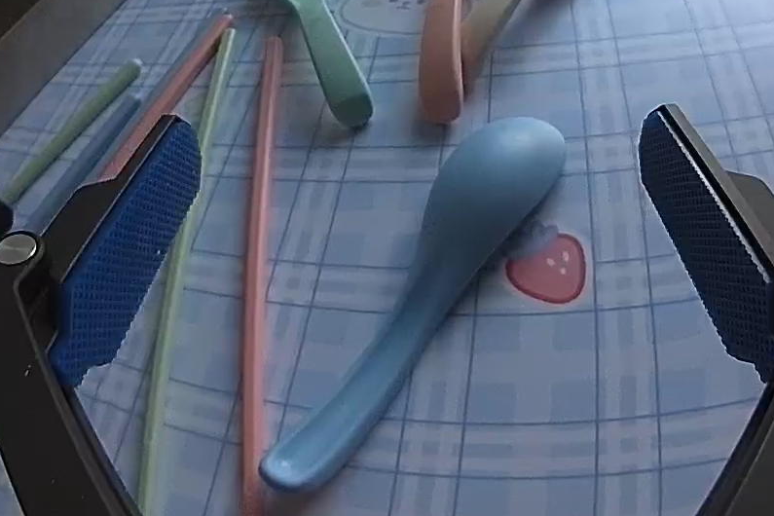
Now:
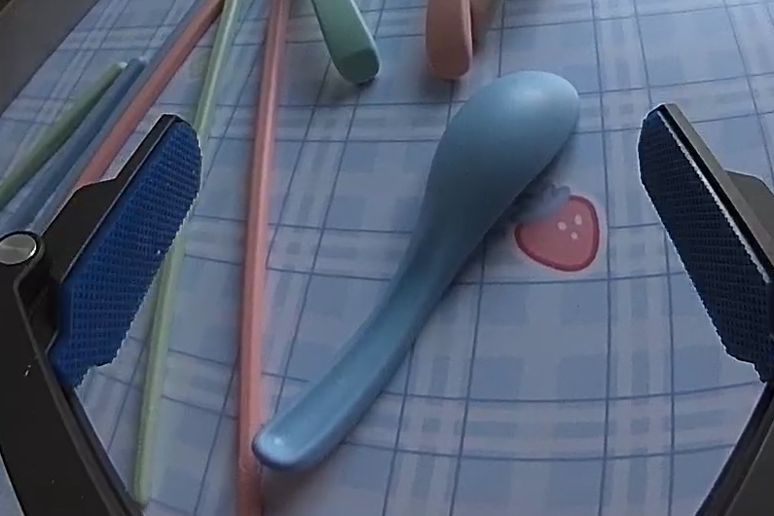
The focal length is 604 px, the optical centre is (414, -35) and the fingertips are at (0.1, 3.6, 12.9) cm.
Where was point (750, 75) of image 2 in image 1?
[727, 120]
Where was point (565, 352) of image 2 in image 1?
[557, 378]
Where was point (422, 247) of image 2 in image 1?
[420, 280]
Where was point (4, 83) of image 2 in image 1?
[2, 110]
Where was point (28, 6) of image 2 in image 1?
[28, 35]
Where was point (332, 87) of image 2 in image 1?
[327, 129]
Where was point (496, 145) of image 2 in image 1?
[487, 186]
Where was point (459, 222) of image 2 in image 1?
[454, 257]
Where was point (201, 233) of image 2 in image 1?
[200, 267]
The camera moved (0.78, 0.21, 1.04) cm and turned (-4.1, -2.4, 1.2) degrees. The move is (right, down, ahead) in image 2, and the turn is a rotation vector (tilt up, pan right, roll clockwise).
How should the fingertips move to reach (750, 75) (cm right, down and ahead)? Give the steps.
In image 1: (727, 120)
Lens distortion: too large to triangulate
Depth ≈ 17.7 cm
Right of the camera ≈ 11.2 cm
Down from the camera ≈ 3.7 cm
From the fingertips = (right, down, depth) - fingertips = (11.2, 3.7, 17.7) - (0.1, 3.6, 12.9) = (11.1, 0.1, 4.8) cm
If I closed now, would that point be between the fingertips? no
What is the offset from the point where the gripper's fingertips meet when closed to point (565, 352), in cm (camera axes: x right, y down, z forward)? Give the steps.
In image 1: (557, 378)
Lens distortion: too large to triangulate
Depth ≈ 12.6 cm
Right of the camera ≈ 3.8 cm
Down from the camera ≈ 9.8 cm
From the fingertips = (right, down, depth) - fingertips = (3.8, 9.8, 12.6) - (0.1, 3.6, 12.9) = (3.7, 6.2, -0.3) cm
If I closed now, would that point be between the fingertips? no
